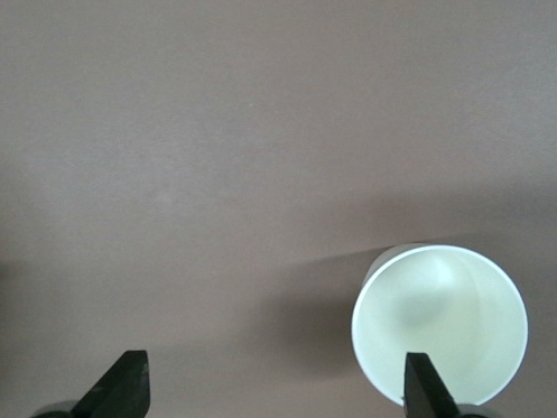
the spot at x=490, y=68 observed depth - 26 cm
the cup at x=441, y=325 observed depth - 26 cm
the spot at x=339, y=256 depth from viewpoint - 28 cm
